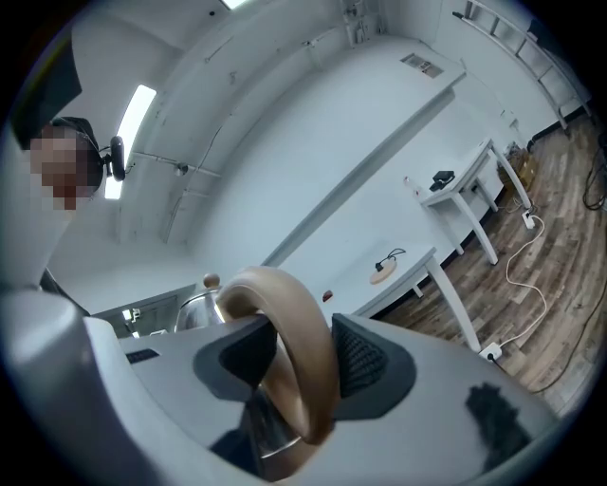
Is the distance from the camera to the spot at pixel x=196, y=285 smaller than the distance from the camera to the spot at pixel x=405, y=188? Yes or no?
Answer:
no
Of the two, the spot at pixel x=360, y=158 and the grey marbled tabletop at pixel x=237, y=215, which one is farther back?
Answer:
The camera can't see the grey marbled tabletop from here.
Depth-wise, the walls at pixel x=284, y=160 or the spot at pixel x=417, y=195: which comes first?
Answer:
The spot at pixel x=417, y=195.
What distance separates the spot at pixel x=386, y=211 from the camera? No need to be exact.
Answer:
Depth: 137 cm.
